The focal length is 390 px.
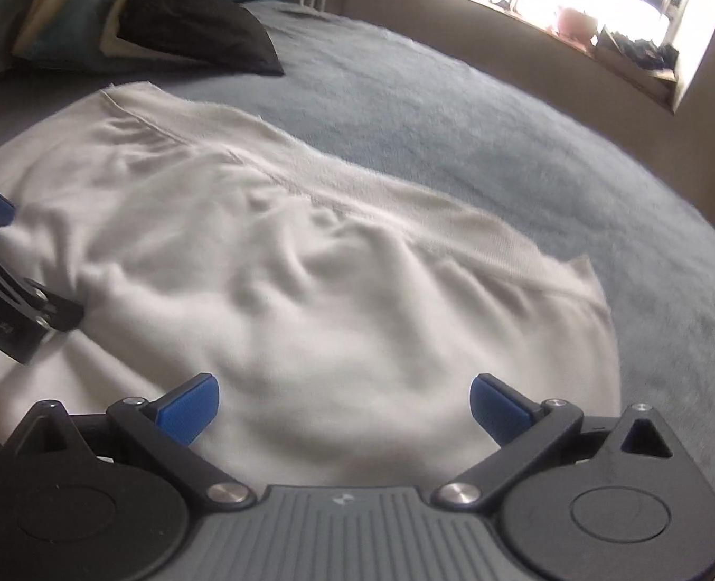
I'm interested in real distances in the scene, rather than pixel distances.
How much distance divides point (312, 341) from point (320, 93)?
33.4cm

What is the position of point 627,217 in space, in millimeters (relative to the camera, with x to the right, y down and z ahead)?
(335, -90, 402)

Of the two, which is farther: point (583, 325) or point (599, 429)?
point (583, 325)

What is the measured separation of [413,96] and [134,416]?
498mm

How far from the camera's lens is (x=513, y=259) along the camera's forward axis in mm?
244

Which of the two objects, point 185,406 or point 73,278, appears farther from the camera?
point 73,278

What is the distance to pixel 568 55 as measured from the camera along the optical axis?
3.633 feet

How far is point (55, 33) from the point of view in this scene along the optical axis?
0.288 m

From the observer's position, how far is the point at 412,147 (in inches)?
14.19

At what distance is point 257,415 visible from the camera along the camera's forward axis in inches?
6.15

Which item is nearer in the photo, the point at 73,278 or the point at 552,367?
the point at 73,278

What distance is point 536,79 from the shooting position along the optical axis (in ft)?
4.024

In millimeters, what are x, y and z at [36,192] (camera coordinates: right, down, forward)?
(-225, -70, 205)

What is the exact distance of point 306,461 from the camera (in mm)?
147

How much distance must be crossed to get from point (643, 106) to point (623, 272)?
1.238m

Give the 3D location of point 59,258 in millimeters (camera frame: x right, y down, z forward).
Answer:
(-171, -19, 180)

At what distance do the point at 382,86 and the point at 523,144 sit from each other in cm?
19.7

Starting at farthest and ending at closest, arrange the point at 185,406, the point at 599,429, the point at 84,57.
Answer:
the point at 84,57 → the point at 185,406 → the point at 599,429

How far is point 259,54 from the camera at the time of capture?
0.437 meters

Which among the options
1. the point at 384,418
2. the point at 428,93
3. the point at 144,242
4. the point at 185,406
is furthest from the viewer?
the point at 428,93

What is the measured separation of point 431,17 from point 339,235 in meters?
1.574

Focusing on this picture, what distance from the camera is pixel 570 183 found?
1.351 feet

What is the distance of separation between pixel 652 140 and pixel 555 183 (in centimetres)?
116.5
